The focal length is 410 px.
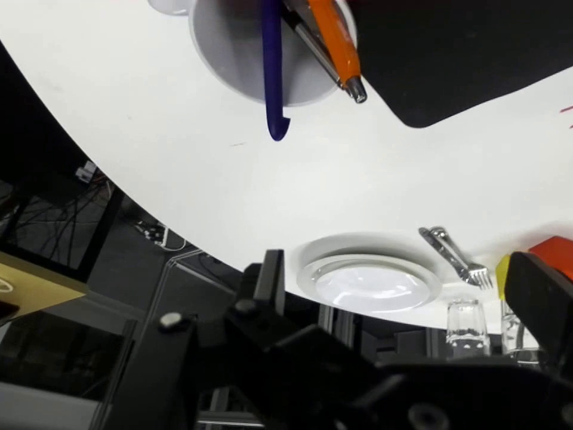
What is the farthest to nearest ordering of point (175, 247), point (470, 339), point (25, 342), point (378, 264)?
point (25, 342), point (175, 247), point (470, 339), point (378, 264)

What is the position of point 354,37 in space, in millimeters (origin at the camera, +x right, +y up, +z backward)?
(34, 89, -201)

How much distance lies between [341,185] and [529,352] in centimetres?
40.0

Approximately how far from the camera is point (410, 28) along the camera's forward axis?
0.299 meters

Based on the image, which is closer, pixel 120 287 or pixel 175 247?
pixel 175 247

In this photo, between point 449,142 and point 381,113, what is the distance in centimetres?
7.8

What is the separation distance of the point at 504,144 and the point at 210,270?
2.703 meters

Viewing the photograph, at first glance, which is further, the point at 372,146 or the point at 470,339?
the point at 470,339

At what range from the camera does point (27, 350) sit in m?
4.032

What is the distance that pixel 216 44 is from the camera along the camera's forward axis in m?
0.235

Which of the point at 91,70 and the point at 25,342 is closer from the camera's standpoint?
the point at 91,70

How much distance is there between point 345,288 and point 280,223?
21.4 cm

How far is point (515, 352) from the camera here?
0.597 m

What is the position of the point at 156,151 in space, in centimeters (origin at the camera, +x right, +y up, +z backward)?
(-15.0, 7.4, -48.7)

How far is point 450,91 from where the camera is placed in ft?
1.120

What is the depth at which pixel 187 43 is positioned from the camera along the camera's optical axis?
1.146 feet

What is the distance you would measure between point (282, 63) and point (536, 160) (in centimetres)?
30.1

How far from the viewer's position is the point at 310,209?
21.50 inches

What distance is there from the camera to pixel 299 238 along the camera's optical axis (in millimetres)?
621

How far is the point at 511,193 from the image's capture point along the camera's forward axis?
1.484 ft

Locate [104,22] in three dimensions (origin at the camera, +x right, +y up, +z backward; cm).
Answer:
(-14.9, 15.8, -34.6)

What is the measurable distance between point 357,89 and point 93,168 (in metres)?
1.149

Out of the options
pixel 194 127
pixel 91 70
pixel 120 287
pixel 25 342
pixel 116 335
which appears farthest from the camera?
pixel 116 335
